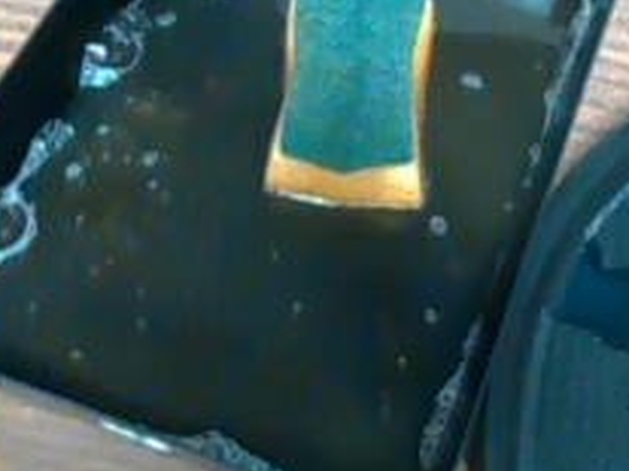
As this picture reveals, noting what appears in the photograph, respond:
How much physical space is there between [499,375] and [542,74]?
13.8 cm

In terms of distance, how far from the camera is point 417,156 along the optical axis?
357mm

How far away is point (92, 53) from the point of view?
38.8 cm

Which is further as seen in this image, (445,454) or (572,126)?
(572,126)

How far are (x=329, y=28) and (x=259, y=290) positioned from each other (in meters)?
0.100

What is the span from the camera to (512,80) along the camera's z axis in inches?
15.80

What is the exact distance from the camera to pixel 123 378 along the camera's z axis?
1.104ft

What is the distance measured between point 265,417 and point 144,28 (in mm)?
166

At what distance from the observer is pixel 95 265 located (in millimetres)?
356

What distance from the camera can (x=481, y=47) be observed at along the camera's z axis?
1.343 ft

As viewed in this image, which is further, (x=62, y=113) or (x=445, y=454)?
(x=62, y=113)

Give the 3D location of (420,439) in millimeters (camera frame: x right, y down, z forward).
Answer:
(36, 69, 328)

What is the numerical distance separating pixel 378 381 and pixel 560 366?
6.5cm

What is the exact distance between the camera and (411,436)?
328 mm

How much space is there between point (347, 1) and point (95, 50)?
0.315 ft

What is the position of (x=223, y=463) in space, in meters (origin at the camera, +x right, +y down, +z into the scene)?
(-0.028, 0.073, 0.319)

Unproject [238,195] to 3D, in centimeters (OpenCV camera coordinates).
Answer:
(-2.6, -1.4, 37.3)

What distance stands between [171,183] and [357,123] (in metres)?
0.072

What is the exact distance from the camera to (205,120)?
1.271 ft

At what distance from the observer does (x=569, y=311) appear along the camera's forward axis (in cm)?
35.3
